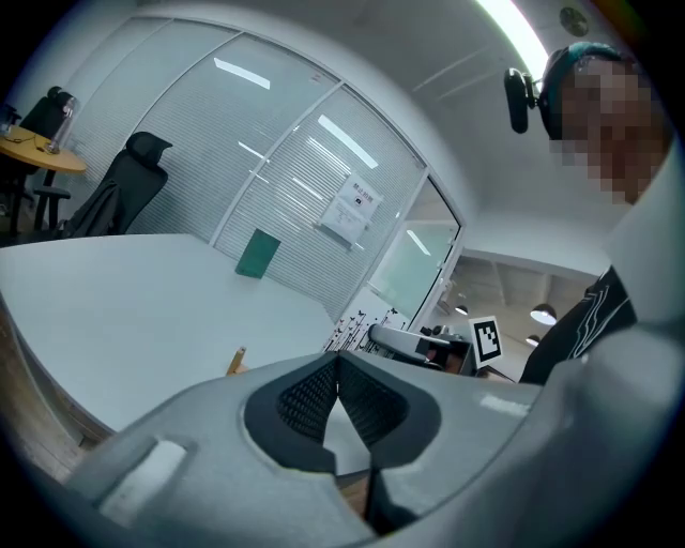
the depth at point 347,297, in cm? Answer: 132.0 cm
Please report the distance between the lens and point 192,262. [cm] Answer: 53.6 cm
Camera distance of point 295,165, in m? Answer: 0.967 m
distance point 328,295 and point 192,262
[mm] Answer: 916 mm
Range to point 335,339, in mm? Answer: 198 mm
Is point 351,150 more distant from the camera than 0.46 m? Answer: Yes
